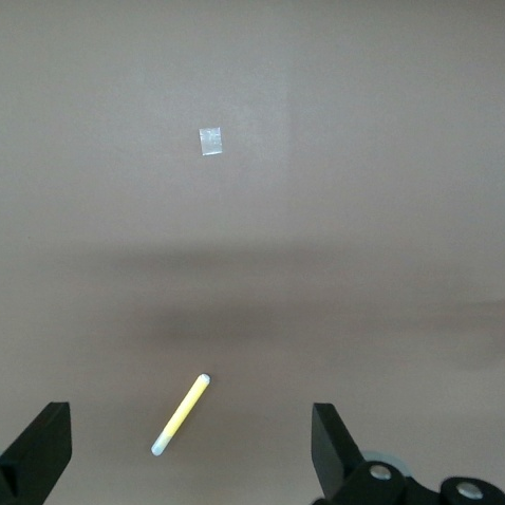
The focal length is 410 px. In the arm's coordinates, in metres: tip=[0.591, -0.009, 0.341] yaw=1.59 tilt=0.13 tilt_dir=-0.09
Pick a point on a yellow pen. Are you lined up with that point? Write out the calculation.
Yellow pen: pixel (181, 413)
Going straight down, the gripper lands at: (213, 247)
Error right in the picture ≈ -0.046 m
Error up in the picture ≈ -0.219 m
Picture right, in the arm's axes = (cos(yaw), sin(yaw)) = (cos(1.59), sin(1.59)) = (-0.019, 1.000)
Picture up, in the arm's axes = (-sin(yaw), cos(yaw)) = (-1.000, -0.019)
Move = error right × picture right + error up × picture up = -0.046 × (-0.019, 1.000) + (-0.219) × (-1.000, -0.019) = (0.220, -0.042) m
Goal = tip + move = (0.591, -0.009) + (0.220, -0.042) = (0.811, -0.051) m
Length of the move = √(0.220² + (-0.042)²) = 0.224 m
Lined up (within 0.02 m)? 0.224 ≥ 0.02, so no
